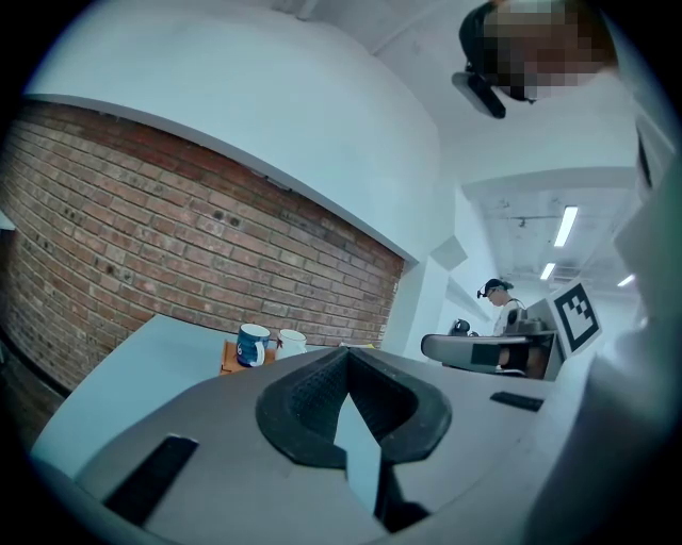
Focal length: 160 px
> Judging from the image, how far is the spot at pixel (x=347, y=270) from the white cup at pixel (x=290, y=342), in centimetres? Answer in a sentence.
The distance from the spot at pixel (x=347, y=270) to the white cup at pixel (x=290, y=342) is 55.3 cm.
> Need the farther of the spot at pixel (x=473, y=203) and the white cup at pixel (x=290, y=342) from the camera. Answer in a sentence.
Depth comparison of the spot at pixel (x=473, y=203) and the white cup at pixel (x=290, y=342): the farther is the spot at pixel (x=473, y=203).
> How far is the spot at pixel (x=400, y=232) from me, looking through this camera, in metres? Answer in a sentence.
From the viewpoint of this photo, the spot at pixel (x=400, y=232) is 0.885 m away.
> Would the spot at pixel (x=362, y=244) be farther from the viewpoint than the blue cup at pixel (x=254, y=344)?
Yes.
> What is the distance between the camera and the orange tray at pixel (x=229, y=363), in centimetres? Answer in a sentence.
The camera is separated from the orange tray at pixel (x=229, y=363) by 29.0 cm.
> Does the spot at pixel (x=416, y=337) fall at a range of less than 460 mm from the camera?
No.
